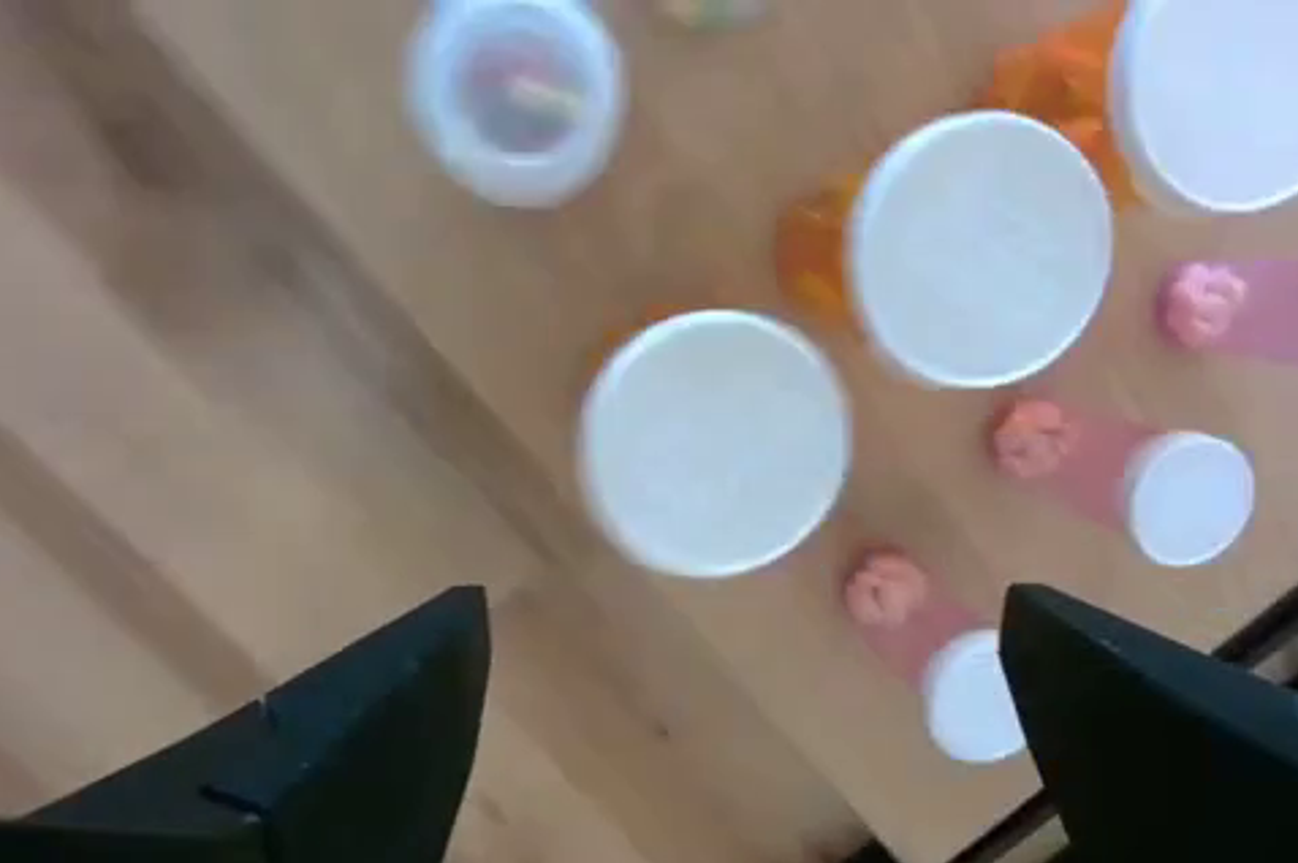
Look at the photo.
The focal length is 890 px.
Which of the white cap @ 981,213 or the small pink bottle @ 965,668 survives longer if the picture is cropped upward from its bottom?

The white cap

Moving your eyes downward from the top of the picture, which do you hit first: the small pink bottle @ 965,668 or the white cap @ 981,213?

The white cap

